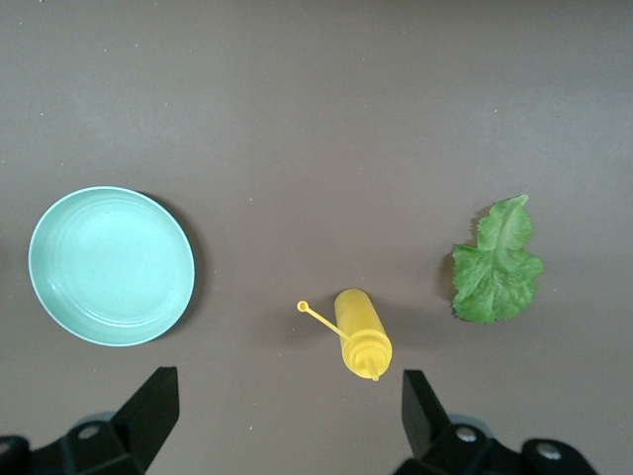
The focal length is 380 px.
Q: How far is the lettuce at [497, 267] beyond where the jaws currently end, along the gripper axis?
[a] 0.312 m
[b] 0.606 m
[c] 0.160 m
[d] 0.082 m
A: [a] 0.312 m
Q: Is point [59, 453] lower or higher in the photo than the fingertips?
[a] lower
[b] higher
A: [a] lower
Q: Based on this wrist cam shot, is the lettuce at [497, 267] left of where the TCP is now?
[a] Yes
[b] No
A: [b] No
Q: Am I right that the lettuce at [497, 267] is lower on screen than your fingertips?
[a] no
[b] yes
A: [a] no
